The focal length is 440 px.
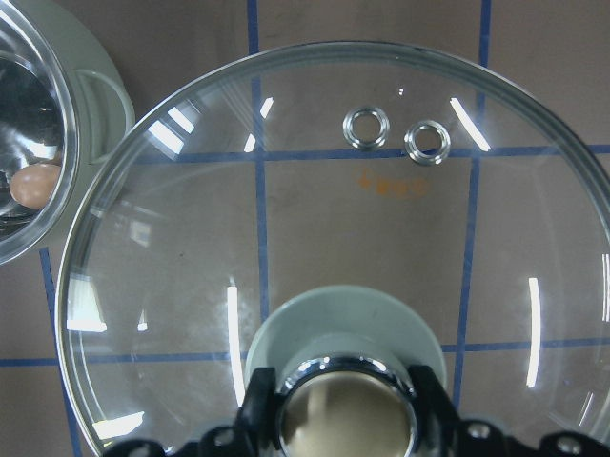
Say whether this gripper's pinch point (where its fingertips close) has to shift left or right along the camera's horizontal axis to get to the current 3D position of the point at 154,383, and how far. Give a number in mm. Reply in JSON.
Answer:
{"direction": "left", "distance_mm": 91}

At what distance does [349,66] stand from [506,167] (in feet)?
1.119

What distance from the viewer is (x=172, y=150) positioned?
202 millimetres

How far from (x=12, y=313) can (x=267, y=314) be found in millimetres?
343

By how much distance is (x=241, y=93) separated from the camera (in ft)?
0.651

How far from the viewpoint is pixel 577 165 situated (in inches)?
7.50

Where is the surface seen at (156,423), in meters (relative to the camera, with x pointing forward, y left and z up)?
(0.221, 0.077, -0.099)

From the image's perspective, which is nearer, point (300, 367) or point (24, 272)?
point (300, 367)

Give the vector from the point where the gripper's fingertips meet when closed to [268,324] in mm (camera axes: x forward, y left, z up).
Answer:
(-4, 26, 25)

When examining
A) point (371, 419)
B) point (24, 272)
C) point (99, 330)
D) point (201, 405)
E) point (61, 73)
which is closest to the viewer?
point (371, 419)

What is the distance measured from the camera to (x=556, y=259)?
450 mm

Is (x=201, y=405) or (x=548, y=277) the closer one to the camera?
(x=201, y=405)

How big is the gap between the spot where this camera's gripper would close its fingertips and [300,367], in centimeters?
3.1

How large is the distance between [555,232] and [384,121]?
0.304 meters

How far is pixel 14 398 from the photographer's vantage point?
0.533 m

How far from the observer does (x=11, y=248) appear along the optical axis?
1.144 ft

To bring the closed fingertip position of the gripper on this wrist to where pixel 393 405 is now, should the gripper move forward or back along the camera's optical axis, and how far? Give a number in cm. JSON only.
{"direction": "back", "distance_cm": 2.9}

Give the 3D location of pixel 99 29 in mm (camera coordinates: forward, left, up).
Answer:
(438, 211, 197)

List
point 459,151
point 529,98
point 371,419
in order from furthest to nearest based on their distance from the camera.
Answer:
point 459,151
point 529,98
point 371,419

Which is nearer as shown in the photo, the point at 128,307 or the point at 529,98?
the point at 529,98

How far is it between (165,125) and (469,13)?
1.255 feet

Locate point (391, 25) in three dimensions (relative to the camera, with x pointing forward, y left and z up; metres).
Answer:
(0.448, -0.082, 0.204)

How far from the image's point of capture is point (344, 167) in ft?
1.398

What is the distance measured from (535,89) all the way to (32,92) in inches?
19.86

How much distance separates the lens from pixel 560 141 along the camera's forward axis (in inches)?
7.40

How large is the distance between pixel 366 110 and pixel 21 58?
349mm

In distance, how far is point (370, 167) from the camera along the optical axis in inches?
17.75
